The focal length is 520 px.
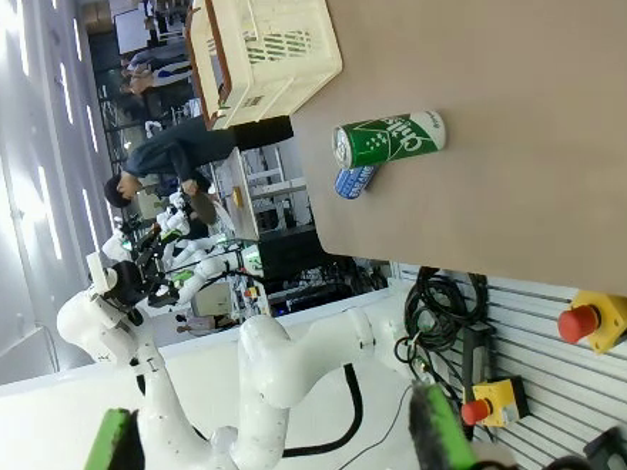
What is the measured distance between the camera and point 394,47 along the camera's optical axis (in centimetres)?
67.3

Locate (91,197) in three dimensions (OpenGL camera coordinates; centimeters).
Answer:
(-270.6, 49.1, -586.6)

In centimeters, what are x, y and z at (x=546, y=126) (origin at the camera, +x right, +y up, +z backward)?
(21.9, 10.4, -44.1)

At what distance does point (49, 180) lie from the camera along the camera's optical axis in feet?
16.370

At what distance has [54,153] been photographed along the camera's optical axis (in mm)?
4986

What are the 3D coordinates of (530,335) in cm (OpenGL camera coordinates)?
(34.8, -15.5, -75.4)

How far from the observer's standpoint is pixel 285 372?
0.954m

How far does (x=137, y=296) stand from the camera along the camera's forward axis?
2.969 ft

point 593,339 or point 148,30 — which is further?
point 148,30

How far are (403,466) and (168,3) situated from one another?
5960mm

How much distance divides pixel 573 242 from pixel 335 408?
154.4cm

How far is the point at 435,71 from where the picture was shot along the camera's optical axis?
59.9 cm

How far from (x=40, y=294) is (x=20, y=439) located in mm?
2619

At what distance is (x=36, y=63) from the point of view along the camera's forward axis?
185.21 inches

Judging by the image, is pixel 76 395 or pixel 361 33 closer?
pixel 361 33

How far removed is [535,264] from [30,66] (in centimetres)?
559.4

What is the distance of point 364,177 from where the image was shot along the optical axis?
2.771 ft

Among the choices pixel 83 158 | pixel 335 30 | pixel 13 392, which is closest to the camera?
pixel 335 30

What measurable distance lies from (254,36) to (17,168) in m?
4.213

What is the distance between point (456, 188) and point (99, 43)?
6.420m

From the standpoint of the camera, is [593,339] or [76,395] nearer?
[593,339]

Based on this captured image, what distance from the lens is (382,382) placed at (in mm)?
1817

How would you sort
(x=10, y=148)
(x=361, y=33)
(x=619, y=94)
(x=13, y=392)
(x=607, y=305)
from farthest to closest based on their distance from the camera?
(x=10, y=148) → (x=13, y=392) → (x=361, y=33) → (x=607, y=305) → (x=619, y=94)
